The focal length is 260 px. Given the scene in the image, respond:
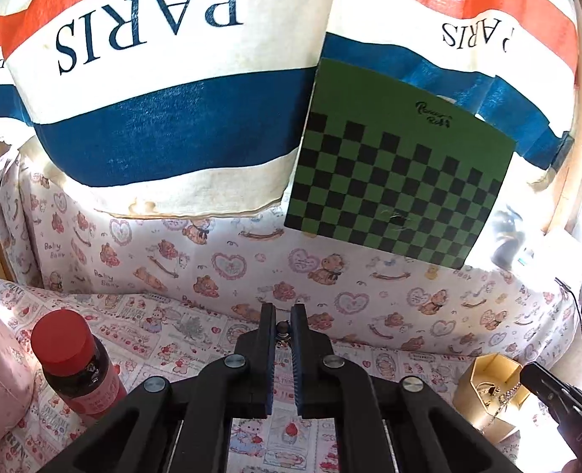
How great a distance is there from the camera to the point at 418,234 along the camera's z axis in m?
0.20

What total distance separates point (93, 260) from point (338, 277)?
0.981 feet

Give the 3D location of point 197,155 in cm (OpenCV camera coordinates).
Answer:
(-6.1, -5.4, 15.8)

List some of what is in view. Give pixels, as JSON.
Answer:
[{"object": "rhinestone chain", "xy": [502, 399]}]

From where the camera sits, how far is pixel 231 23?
0.11 m

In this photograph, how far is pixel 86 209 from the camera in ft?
0.77

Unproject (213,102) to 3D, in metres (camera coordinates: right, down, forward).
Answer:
(-0.045, -0.081, 0.136)

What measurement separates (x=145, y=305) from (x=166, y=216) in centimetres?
14.3

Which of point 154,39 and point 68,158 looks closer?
point 154,39

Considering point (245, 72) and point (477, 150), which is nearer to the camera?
point (245, 72)

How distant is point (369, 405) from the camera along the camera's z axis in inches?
2.26

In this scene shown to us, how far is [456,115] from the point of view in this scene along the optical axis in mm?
144

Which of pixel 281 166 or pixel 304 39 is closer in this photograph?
pixel 304 39

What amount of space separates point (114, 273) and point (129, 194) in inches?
6.22

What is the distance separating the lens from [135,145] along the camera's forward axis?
139 millimetres

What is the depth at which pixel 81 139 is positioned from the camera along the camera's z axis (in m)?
0.13

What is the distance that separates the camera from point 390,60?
0.678ft

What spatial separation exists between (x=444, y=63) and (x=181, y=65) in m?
0.26
